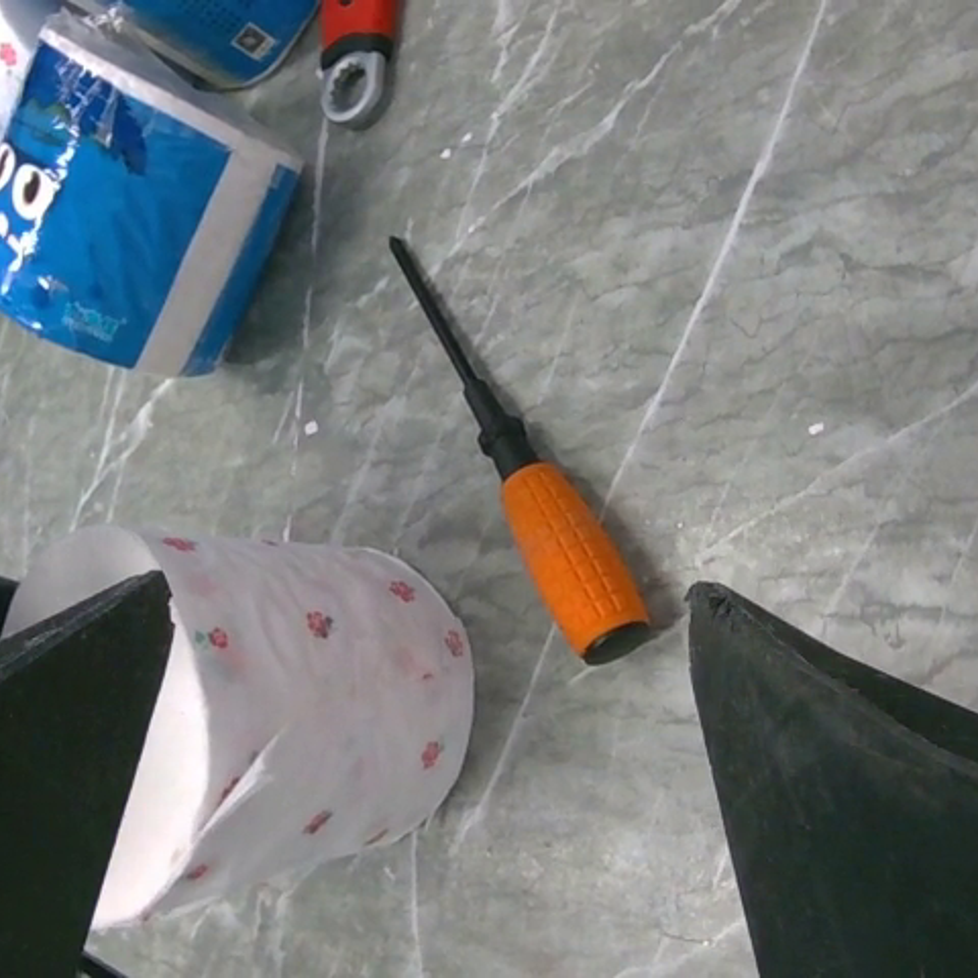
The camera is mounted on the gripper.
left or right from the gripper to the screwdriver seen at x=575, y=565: right
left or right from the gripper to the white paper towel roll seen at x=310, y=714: left
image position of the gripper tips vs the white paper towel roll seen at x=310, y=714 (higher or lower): higher
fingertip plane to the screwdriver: 2.7 inches
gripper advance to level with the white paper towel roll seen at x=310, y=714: 1.1 inches
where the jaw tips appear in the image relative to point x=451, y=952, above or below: above
